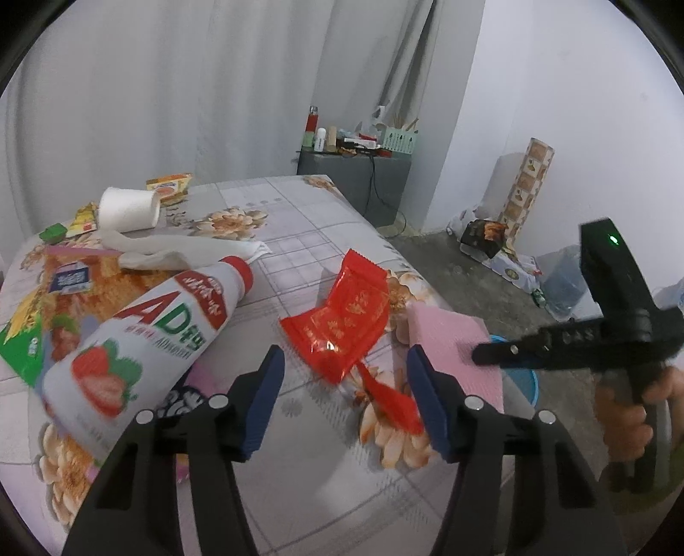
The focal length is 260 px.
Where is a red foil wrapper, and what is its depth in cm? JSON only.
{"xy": [342, 320], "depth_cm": 21.6}
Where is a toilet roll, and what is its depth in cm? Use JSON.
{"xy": [128, 210], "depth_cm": 26.2}
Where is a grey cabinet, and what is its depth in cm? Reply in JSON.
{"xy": [355, 180], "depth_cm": 110.3}
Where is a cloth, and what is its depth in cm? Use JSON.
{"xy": [452, 341], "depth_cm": 20.7}
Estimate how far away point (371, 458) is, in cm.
15.1
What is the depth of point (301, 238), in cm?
33.7
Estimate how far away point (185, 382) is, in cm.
15.7
